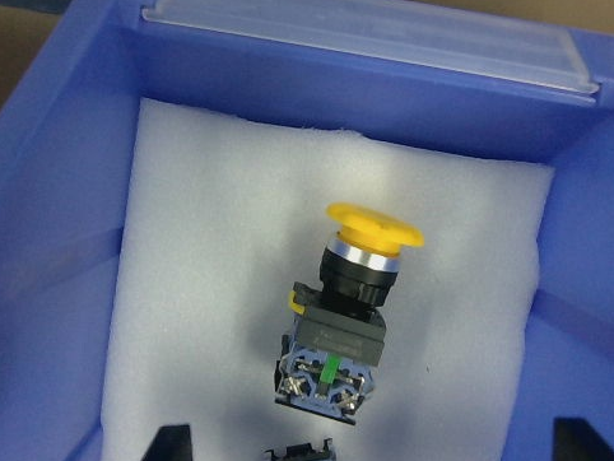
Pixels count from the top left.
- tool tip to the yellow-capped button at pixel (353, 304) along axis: 2.3 inches
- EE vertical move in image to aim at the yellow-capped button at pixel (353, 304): up
